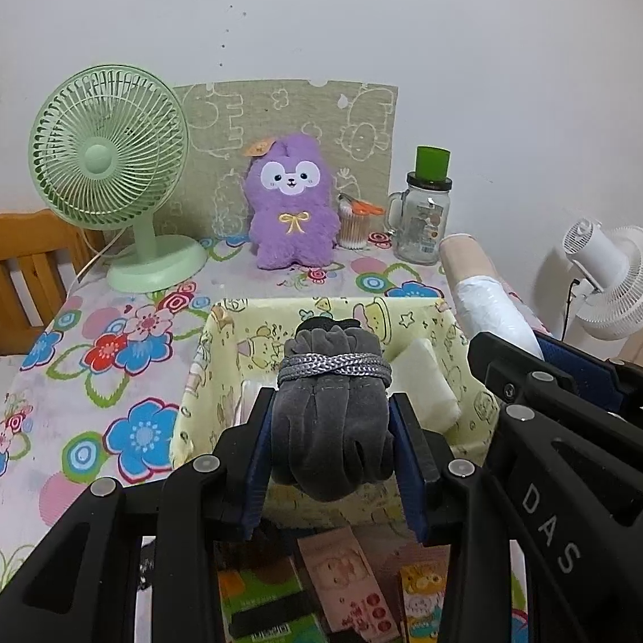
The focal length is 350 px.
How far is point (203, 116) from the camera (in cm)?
50.7
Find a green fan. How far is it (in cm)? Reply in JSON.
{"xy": [110, 166], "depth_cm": 32.4}
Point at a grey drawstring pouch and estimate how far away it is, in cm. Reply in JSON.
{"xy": [334, 399], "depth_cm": 10.2}
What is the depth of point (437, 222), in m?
0.53
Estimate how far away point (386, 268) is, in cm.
54.7
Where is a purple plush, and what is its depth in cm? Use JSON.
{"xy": [290, 200], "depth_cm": 50.3}
